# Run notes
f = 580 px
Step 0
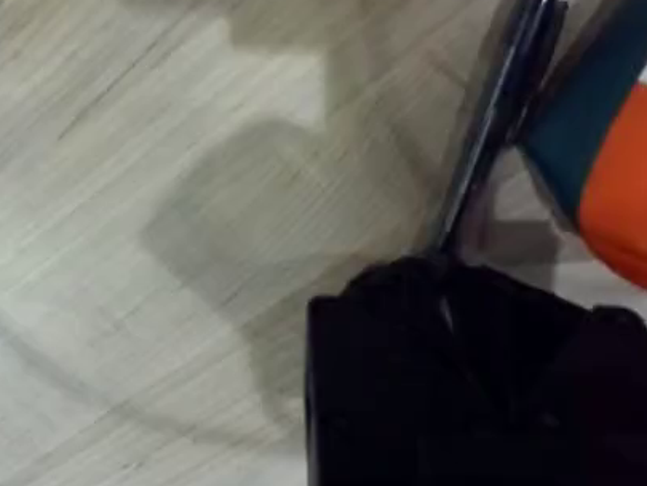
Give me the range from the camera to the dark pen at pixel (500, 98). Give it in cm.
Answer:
19.1
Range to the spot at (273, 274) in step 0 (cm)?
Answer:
21.0
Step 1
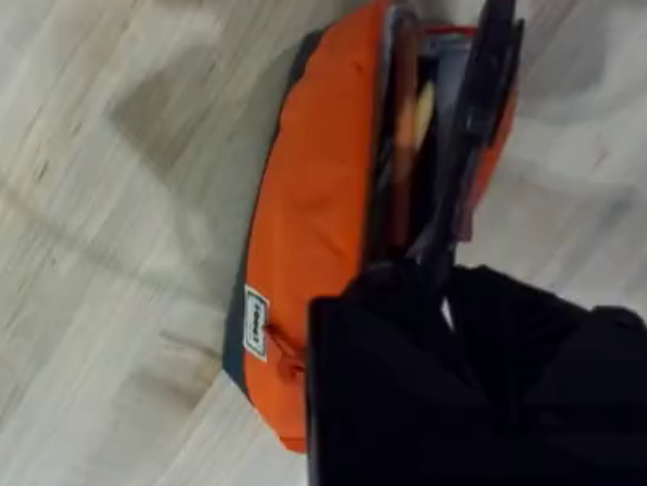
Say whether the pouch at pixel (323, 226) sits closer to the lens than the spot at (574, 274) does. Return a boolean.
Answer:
true
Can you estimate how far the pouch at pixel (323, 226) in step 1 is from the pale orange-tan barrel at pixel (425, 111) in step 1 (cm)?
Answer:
9.7
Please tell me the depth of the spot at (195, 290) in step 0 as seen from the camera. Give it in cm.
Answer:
21.0
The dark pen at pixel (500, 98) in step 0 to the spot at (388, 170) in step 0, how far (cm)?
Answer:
4.2
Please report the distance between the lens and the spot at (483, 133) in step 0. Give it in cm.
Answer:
19.3
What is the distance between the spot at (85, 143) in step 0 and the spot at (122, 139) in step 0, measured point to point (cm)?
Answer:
1.2
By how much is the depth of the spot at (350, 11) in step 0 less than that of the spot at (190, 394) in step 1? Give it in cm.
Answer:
17.4
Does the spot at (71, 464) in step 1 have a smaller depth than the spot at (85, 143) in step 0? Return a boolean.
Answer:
false
